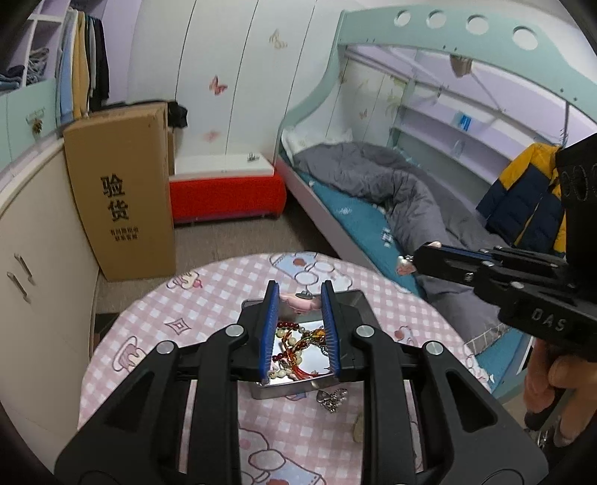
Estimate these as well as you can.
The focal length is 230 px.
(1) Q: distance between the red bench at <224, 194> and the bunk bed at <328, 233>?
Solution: ~0.672 m
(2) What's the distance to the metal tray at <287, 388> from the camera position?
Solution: ~0.176 m
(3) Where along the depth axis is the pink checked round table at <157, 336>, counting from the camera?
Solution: ~0.219 m
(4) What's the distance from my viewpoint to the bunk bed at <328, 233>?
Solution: ~1.178 m
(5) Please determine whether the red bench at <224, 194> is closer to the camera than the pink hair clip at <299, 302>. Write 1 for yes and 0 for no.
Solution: 0
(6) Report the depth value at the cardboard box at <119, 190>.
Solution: ~0.716 m
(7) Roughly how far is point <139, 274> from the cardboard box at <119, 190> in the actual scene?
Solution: ~0.496 m
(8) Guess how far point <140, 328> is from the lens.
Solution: ~0.217 m
